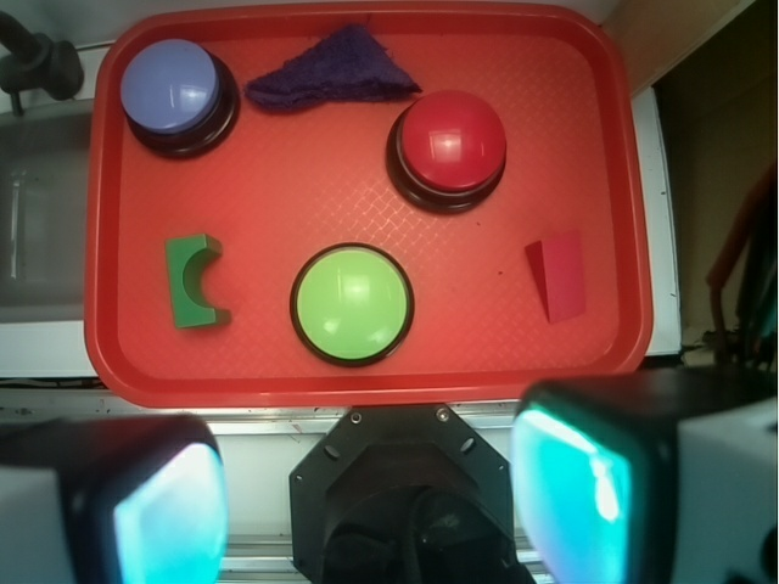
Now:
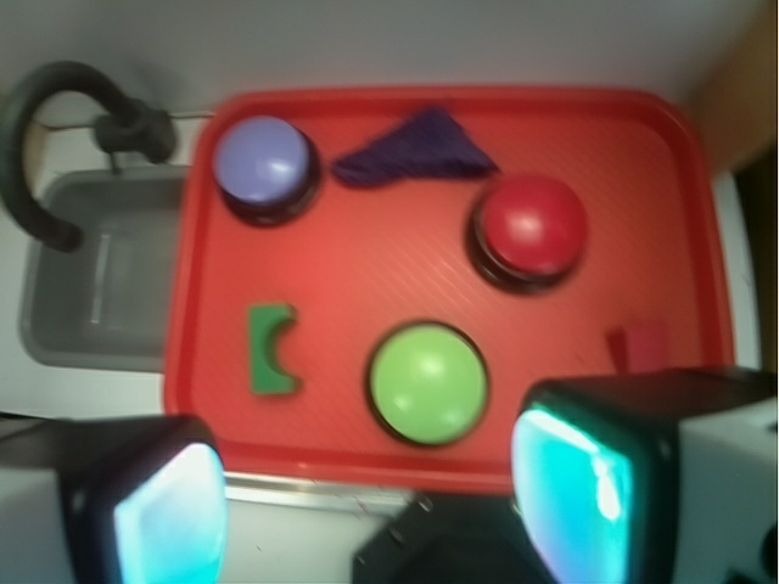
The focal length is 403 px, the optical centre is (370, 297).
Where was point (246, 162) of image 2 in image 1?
[152, 88]
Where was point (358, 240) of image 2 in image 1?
[278, 167]
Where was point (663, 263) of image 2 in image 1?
[581, 178]
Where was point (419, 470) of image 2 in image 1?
[350, 389]
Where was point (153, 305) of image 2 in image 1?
[72, 250]
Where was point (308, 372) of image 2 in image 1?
[236, 304]
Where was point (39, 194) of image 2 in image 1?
out of view
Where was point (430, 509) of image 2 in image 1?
[359, 420]
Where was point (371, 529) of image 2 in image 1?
[307, 448]
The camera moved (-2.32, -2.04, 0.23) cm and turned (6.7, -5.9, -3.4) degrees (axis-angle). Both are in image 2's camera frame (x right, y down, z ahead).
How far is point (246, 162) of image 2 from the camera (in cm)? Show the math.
Match in image 1: (152, 88)
Lens distortion: too large to triangulate
Depth by eye ≈ 29.0 cm
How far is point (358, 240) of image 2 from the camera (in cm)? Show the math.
Match in image 1: (278, 167)
Lens distortion: small
Without the rotation = (278, 167) rotated by (-6.7, 5.9, 3.4) degrees = (329, 215)
Parallax in x = 329 − 358 = -29 px
Pixels from centre = 329 − 370 = -41 px
Depth = (focal length × move right − pixels from centre × move ahead) ÷ parallax = (403 × (-2.32) − (-41) × 0.23) ÷ (-29) = (-934.96 − (-9.43)) ÷ (-29) = -925.53 ÷ (-29) = 31.9 cm
